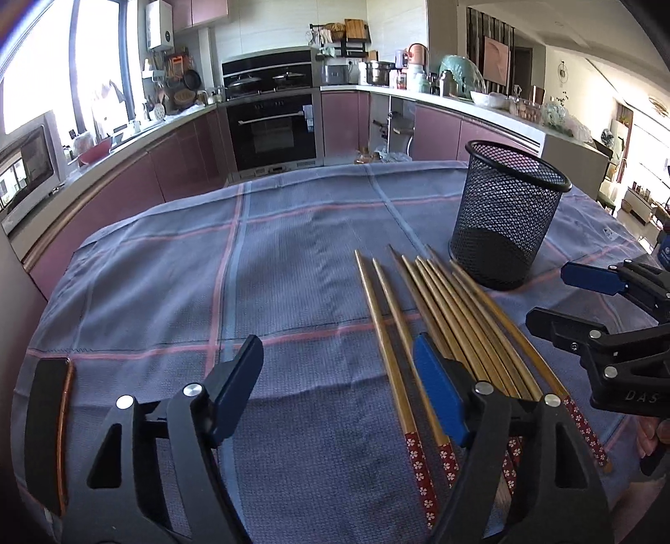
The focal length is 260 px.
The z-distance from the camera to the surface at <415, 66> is 127.2 centimeters.
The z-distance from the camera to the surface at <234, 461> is 9.5 centimeters.
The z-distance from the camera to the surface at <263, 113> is 183.7 centimeters.
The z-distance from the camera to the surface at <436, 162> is 34.7 centimeters.
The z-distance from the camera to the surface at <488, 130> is 68.8 centimeters.
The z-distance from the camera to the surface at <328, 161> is 227.1 centimeters.
